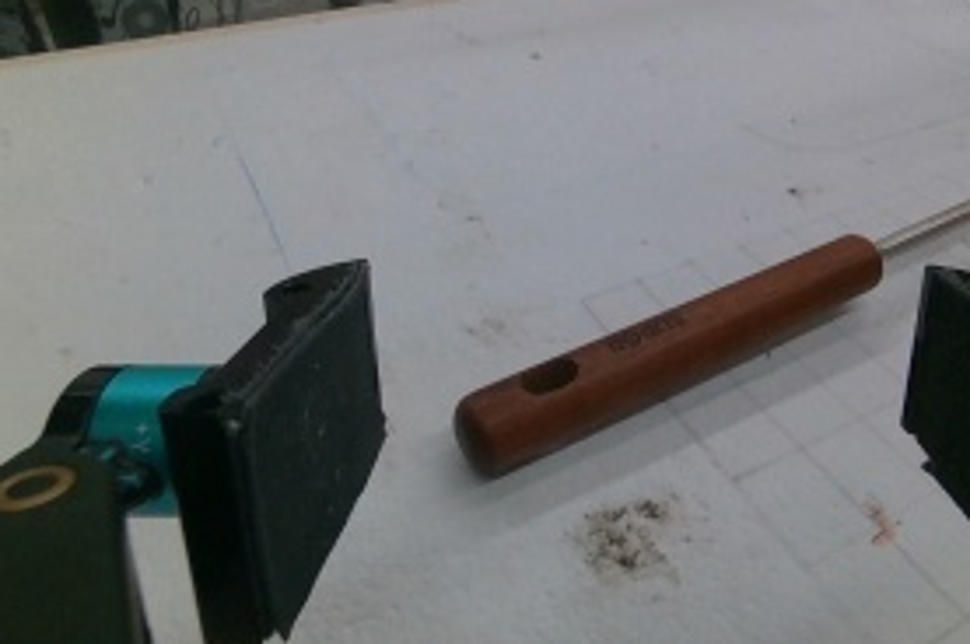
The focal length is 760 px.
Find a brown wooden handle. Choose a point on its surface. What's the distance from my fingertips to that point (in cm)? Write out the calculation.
Where the fingertips would meet: pixel (636, 316), depth ≈ 11.2 cm
Brown wooden handle: pixel (667, 348), depth ≈ 17.9 cm
Forward = object depth - fingertip depth = 17.9 - 11.2 = 6.7 cm
Right of the fingertips ≈ 1.4 cm
Down from the fingertips ≈ 1.2 cm
Total distance = √(forward² + right² + down²) = √(6.7² + 1.4² + 1.2²) = 6.9 cm
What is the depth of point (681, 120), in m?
0.312
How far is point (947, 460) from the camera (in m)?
0.094
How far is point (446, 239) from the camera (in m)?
0.235
